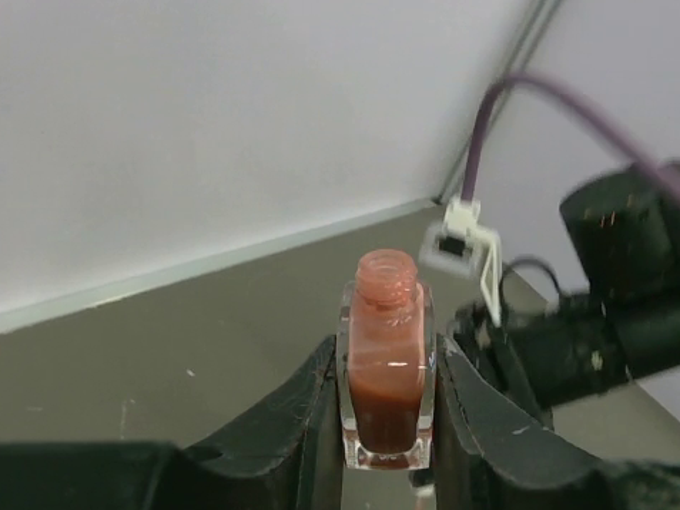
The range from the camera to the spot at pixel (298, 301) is 70 centimetres.
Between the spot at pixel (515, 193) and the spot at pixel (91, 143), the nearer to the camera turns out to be the spot at pixel (91, 143).
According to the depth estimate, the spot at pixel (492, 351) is 32 centimetres from the camera.
